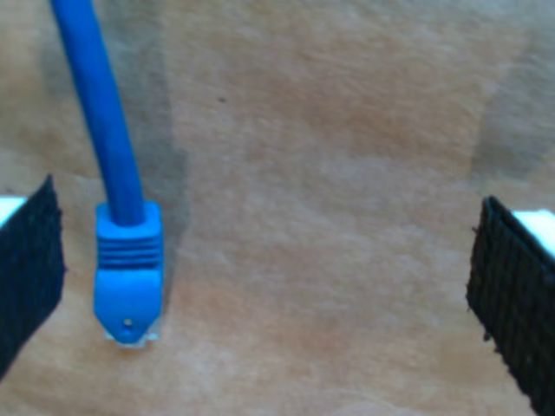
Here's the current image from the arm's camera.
Given 7 cm, is point (496, 173) nearer the camera than that? True or false?
Answer:
false
Estimate depth: point (400, 219). (in centimeters)
Answer:
10.9
If I'm looking through this camera, how far away is point (193, 100) (centimeters)?
Answer:
10.1
Depth check: is point (453, 53) in front of point (339, 384) from the camera's point of view? True or false?
Answer:
true
